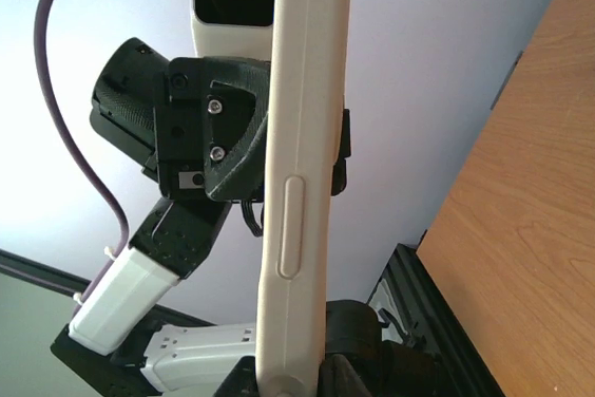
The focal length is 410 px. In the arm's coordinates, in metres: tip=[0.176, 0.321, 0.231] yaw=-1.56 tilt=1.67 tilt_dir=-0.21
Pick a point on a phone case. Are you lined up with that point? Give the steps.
Phone case: pixel (300, 136)
Spot straight below the gripper: right of the image
Gap right in the image ≈ 0.049 m (measured parallel to the ground, though from here the point appears left of the landing spot)
Gap up in the image ≈ -0.011 m
Image right, in the arm's axes = (cos(yaw), sin(yaw)) = (cos(-1.56), sin(-1.56)) = (0.011, -1.000)
Image up, in the arm's axes = (-sin(yaw), cos(yaw)) = (1.000, 0.011)
Move = gap right · image right + gap up · image up = 0.049 · (0.011, -1.000) + (-0.011) · (1.000, 0.011) = (-0.010, -0.049) m
Target = tip + move = (0.176, 0.321) + (-0.010, -0.049) = (0.166, 0.272) m
Distance to move = √((-0.010)² + (-0.049)²) = 0.050 m
Lined up (within 0.02 m)? 0.050 ≥ 0.02, so no
